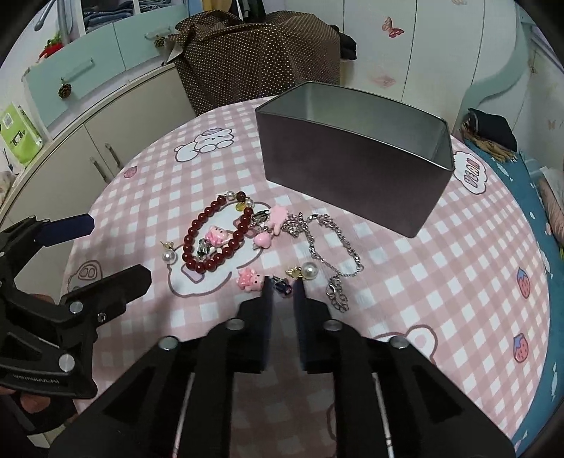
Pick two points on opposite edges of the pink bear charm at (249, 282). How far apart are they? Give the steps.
True size ≈ 1.6 cm
Opposite edges: (248, 291), (252, 268)
Apparent size = √((252 - 248)² + (291 - 268)²) = 23 px
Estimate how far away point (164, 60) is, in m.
0.584
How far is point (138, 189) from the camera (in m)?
0.207
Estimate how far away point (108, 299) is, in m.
0.069
